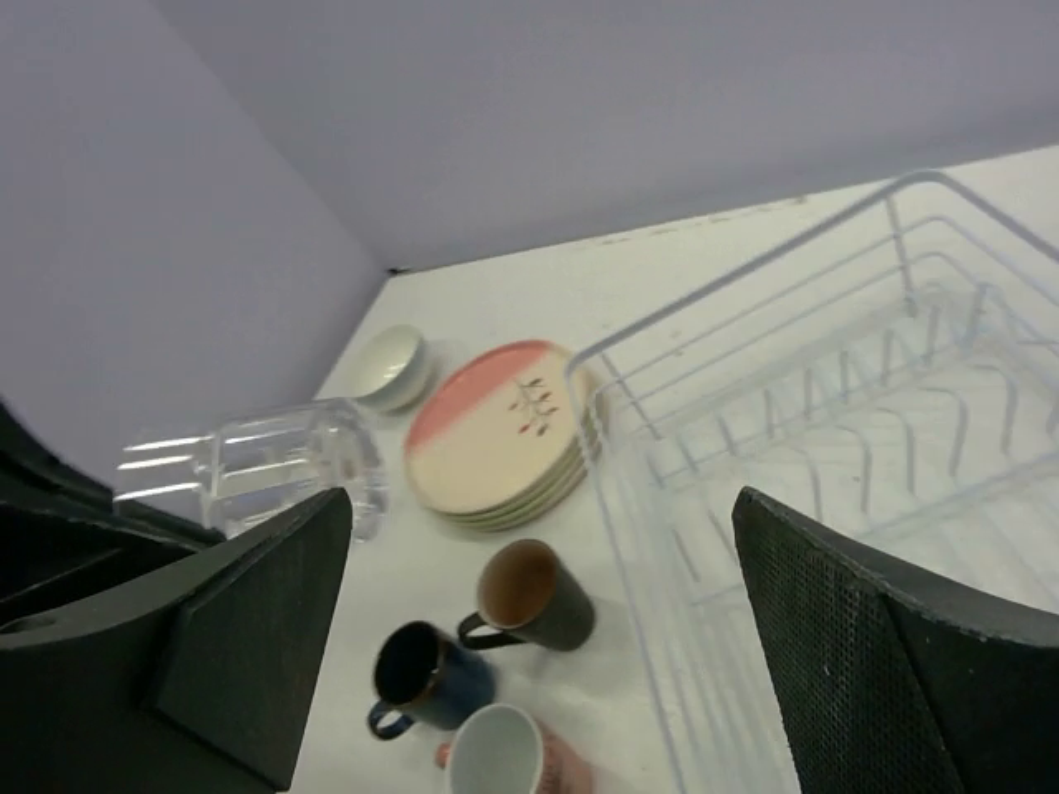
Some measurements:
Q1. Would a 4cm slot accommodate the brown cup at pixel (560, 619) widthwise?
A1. No

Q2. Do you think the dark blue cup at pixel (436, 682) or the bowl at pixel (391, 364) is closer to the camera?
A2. dark blue cup

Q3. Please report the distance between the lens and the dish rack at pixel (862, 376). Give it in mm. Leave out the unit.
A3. 510

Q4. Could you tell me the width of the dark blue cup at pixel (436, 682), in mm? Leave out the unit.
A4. 87

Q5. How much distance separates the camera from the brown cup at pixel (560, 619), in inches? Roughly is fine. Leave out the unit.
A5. 18

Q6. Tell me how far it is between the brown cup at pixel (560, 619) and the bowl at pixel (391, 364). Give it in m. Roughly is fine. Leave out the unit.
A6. 0.43

